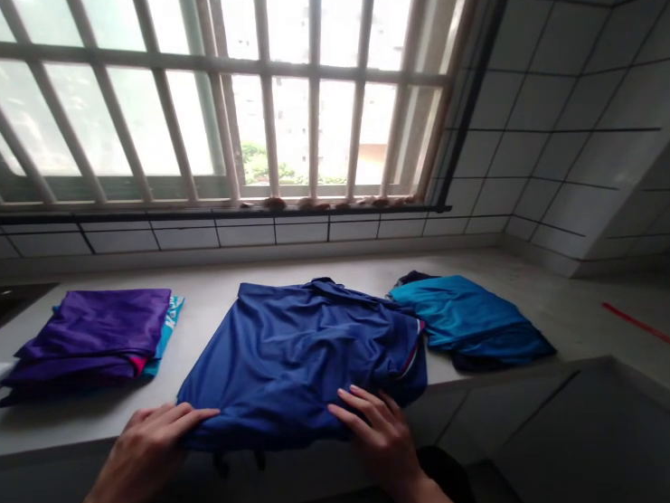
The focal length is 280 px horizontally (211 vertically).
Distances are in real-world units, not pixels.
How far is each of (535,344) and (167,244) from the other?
0.83 m

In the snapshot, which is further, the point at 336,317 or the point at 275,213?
the point at 275,213

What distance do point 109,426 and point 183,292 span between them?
341 millimetres

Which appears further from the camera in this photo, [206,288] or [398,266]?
[398,266]

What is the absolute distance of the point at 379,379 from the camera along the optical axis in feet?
1.26

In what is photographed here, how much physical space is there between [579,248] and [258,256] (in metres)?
0.86

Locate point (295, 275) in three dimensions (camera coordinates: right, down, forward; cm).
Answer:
(-10.6, 8.4, 75.0)

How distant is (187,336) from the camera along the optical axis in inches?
19.15

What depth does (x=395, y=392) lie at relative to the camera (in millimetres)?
382

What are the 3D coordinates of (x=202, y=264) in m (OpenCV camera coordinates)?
(-0.376, 0.051, 0.788)

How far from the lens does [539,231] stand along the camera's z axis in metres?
0.87

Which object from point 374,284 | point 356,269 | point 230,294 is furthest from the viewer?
point 356,269

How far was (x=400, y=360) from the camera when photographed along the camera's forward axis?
426 mm

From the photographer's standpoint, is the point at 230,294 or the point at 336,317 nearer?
the point at 336,317

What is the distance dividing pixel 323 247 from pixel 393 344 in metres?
0.45

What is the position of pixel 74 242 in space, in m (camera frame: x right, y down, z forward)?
(-0.629, -0.029, 0.658)

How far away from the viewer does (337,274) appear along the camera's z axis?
0.76 meters

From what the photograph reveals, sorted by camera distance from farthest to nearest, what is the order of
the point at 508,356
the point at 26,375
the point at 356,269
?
the point at 356,269 > the point at 508,356 > the point at 26,375

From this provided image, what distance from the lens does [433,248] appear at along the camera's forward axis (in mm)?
941

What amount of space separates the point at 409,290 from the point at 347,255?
12.83 inches

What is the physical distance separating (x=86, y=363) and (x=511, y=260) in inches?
40.37

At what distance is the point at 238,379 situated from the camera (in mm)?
387

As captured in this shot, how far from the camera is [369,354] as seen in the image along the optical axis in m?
0.42
